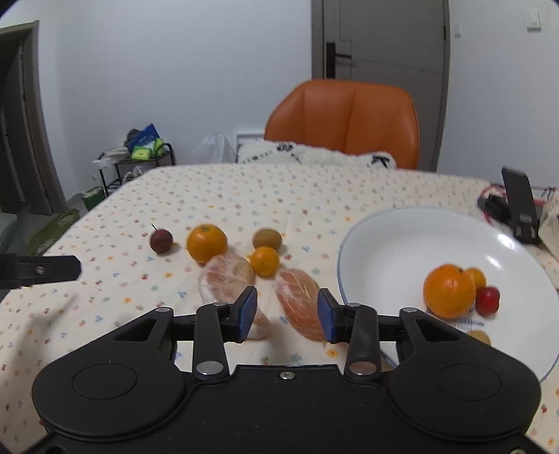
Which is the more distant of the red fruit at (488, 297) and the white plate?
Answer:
the white plate
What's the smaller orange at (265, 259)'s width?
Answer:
approximately 2.5 cm
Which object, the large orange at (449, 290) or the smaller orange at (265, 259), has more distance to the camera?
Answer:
the smaller orange
